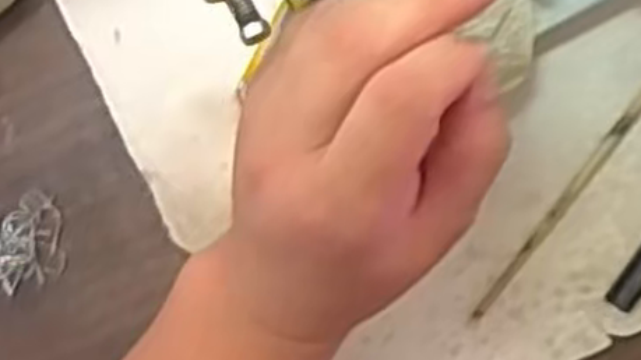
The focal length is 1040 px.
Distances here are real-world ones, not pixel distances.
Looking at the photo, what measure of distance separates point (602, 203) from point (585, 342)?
0.191 feet

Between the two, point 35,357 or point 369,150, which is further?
point 35,357

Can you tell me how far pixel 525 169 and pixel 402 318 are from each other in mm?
81

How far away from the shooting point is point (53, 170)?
470mm

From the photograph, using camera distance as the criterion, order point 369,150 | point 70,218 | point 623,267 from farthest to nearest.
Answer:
point 70,218 → point 623,267 → point 369,150

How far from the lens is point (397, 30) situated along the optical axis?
29.8cm

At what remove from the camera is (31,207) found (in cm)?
46.4

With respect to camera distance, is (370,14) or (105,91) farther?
(105,91)

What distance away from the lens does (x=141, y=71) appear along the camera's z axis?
1.495 feet

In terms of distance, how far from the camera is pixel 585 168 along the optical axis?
429mm

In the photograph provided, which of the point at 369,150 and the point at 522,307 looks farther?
the point at 522,307

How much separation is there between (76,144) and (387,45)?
0.698 feet

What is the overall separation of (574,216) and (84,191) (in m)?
0.21

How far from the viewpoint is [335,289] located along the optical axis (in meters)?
0.34

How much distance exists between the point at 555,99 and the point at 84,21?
206 mm

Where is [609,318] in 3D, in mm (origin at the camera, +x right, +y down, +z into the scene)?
(119, 57, 422)

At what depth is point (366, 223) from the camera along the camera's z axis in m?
0.31

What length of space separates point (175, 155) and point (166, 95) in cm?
2.6

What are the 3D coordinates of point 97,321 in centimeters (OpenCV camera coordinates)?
(-9.8, 6.2, 46.0)

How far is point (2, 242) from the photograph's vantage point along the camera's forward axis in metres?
0.47

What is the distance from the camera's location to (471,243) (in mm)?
435

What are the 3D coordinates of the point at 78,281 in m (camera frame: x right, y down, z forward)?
(-0.106, 0.045, 0.464)

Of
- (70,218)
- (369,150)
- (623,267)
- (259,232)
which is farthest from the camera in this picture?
(70,218)
